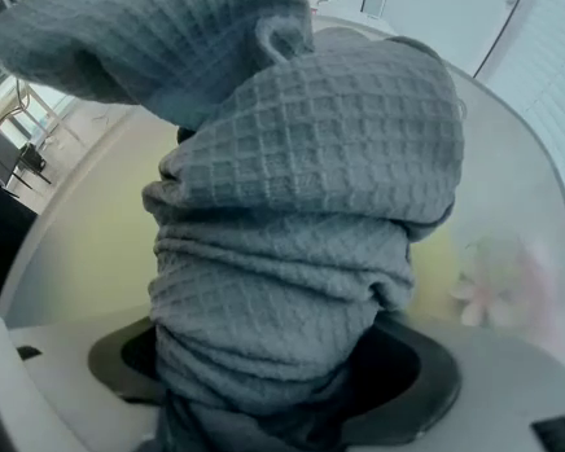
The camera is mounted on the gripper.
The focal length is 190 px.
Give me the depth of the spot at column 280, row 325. Around 69 millimeters.
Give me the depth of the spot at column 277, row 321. Around 69 millimeters.
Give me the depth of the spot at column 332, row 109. Around 58 millimeters.
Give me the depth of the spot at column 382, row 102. Around 58 millimeters.
